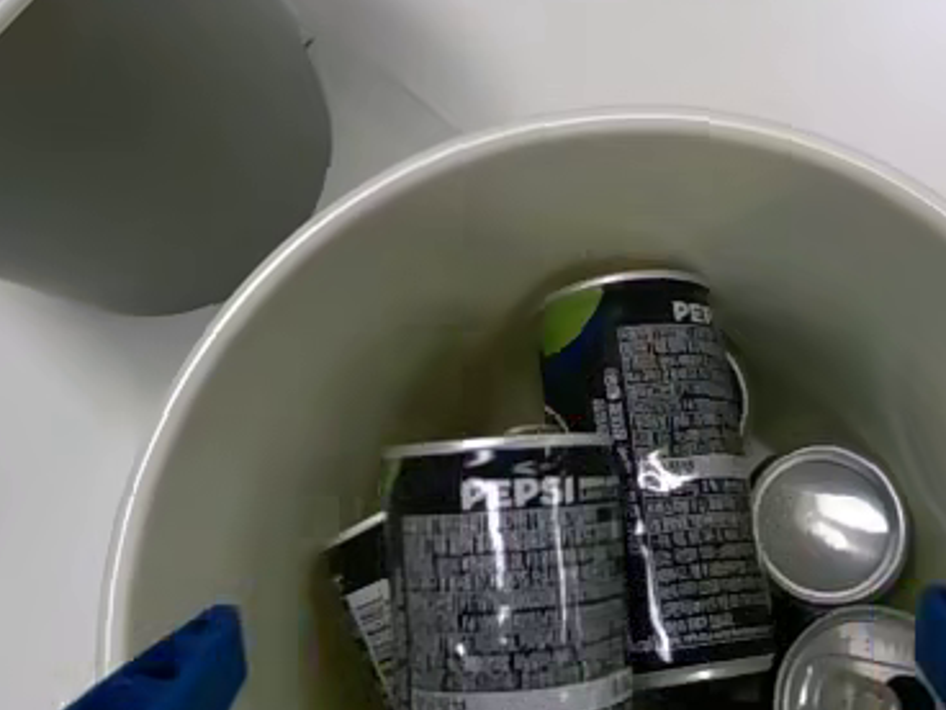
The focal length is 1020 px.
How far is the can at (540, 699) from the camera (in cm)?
22.3
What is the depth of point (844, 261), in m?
0.241
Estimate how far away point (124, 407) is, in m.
0.445
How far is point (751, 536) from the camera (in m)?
0.263
